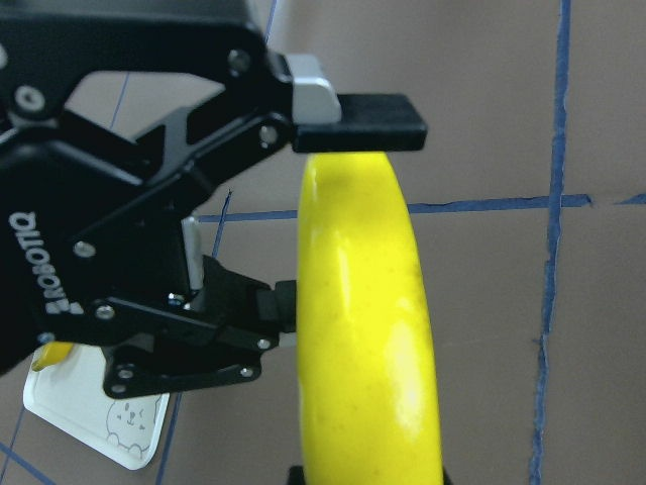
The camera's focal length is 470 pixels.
Looking at the surface at (163, 349) and the surface at (215, 412), the camera sits closer to the surface at (163, 349).
Looking at the surface at (276, 293) and the surface at (384, 227), the camera sits closer to the surface at (384, 227).
Looking at the surface at (414, 118) and the surface at (207, 17), the camera sits closer to the surface at (207, 17).
